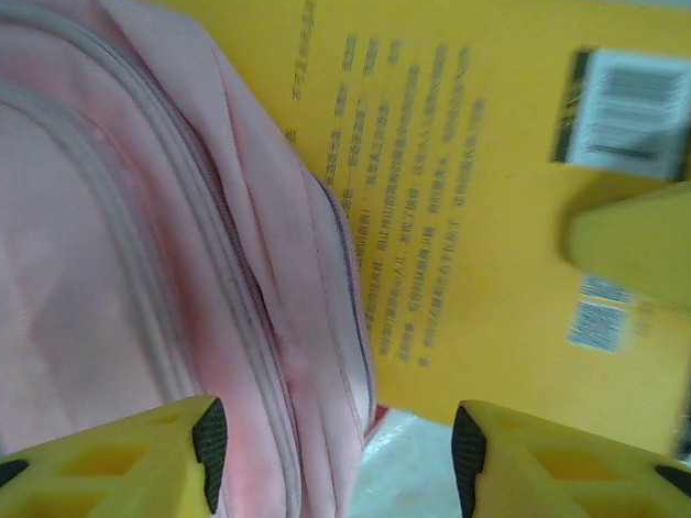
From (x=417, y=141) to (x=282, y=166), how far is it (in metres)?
0.04

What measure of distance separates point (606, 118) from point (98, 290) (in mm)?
157

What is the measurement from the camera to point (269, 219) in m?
0.13

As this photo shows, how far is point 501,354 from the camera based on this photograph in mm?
134

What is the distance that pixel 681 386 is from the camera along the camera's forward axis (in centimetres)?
12.6

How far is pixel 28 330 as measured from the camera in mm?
118

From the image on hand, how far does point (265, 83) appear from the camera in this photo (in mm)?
138

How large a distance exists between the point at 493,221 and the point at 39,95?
0.14 m

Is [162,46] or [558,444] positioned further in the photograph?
[162,46]

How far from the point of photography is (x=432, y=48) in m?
0.13

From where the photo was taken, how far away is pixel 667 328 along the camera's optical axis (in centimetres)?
12.5

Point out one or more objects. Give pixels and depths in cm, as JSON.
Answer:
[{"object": "yellow cover", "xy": [475, 213], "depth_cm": 13.2}]

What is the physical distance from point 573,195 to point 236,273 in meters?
0.10

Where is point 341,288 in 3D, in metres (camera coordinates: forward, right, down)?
(0.136, -0.001, 0.009)

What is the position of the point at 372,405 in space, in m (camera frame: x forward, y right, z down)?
(0.144, 0.009, 0.049)

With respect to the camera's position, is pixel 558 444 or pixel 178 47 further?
pixel 178 47

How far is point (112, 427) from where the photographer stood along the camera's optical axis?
7.5cm

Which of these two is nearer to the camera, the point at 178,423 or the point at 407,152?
the point at 178,423
